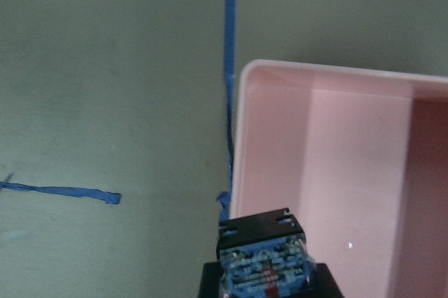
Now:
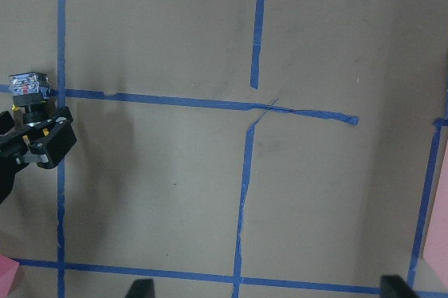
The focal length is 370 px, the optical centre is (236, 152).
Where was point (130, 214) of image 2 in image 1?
out of view
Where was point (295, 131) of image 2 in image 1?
[41, 213]
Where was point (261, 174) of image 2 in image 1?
[5, 268]
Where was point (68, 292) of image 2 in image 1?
out of view
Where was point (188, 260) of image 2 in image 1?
out of view
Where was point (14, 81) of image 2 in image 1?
out of view
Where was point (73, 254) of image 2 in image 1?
out of view
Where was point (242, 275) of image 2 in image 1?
out of view
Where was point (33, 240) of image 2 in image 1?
out of view
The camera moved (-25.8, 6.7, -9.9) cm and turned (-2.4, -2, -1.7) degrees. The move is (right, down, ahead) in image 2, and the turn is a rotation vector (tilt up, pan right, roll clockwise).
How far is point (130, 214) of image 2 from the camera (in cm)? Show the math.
In image 1: out of view, so can't triangulate
Depth by eye ≈ 50.1 cm
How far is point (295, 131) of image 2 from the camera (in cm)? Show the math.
In image 1: (41, 213)
Lens distortion: small
Without the rotation = (41, 213) rotated by (2.4, 2, 1.7) degrees = (57, 191)
Parallax in x = 57 − 295 = -238 px
Pixels from centre = 57 − 236 = -179 px
Depth = (focal length × move right − pixels from centre × move ahead) / parallax = (370 × (-25.8) − (-179) × (-9.9)) / (-238) = (-9546 − 1772.1) / (-238) = -11318.1 / (-238) = 47.6 cm
